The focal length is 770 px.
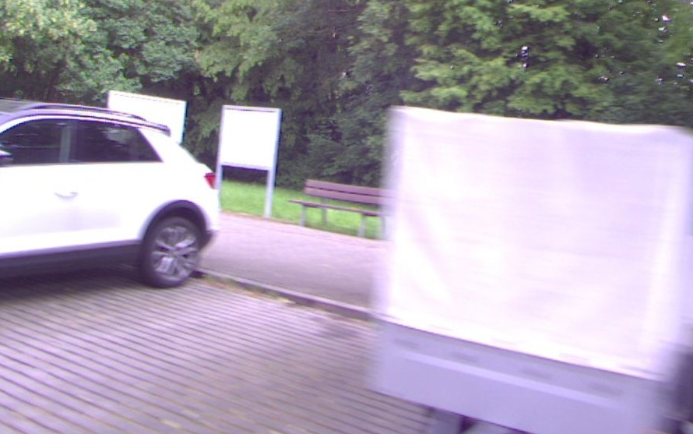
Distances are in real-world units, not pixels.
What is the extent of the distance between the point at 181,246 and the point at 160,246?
26 centimetres

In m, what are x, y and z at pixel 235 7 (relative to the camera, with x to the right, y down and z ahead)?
(-4.40, -8.15, 31.26)

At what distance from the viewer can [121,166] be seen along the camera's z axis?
685 cm

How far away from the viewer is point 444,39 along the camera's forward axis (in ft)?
63.1

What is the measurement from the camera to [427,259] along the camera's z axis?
3.14m

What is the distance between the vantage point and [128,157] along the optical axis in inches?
280

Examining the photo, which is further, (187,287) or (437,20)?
(437,20)

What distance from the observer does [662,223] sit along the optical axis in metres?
2.65

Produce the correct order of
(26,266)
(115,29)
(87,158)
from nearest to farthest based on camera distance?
(26,266)
(87,158)
(115,29)

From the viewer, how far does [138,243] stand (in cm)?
704

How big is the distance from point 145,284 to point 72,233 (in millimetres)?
1206

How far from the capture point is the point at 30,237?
20.3 ft

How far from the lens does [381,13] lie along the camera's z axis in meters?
20.8

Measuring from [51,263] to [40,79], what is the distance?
28.5 metres

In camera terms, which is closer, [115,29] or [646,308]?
[646,308]

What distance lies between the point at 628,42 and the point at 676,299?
1798 cm

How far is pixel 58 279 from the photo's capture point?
24.4 ft

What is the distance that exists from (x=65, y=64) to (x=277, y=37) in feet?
28.0

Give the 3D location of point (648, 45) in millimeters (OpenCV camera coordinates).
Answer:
(7434, -4062, 18156)

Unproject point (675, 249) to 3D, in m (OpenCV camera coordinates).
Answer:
(1.22, 0.12, 2.74)

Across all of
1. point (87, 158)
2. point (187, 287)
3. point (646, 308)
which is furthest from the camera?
point (187, 287)

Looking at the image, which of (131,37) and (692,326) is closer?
(692,326)

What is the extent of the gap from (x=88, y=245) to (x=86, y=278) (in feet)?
3.89
